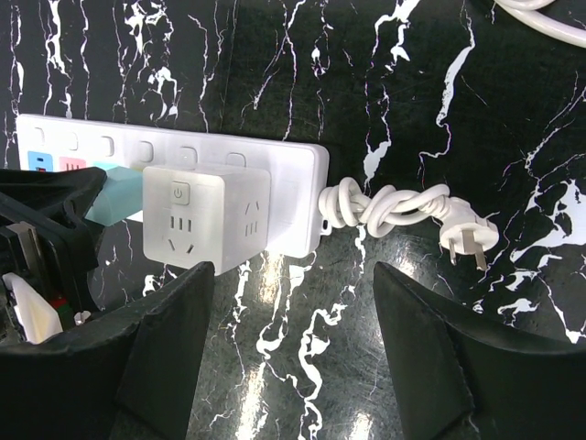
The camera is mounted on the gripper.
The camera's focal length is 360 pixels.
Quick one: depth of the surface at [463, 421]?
The depth of the surface at [463, 421] is 0.071 m.
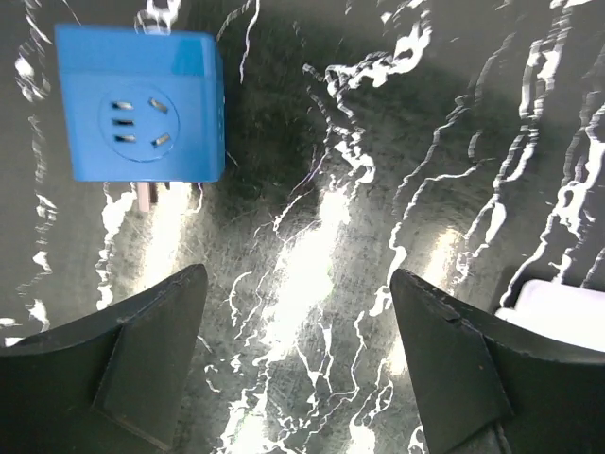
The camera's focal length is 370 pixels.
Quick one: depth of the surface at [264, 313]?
The depth of the surface at [264, 313] is 0.244 m.
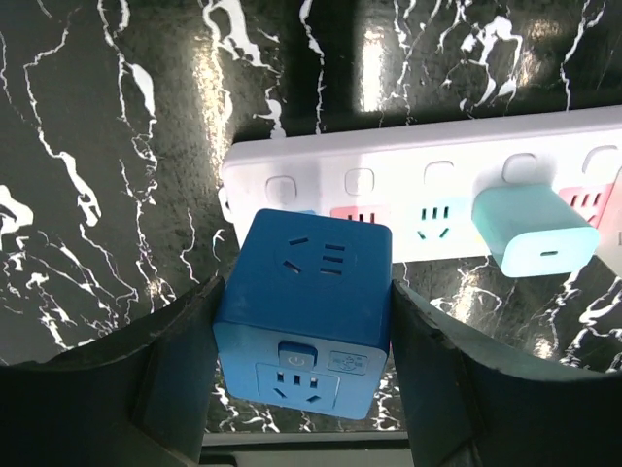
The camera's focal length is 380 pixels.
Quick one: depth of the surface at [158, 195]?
The depth of the surface at [158, 195] is 0.239 m.
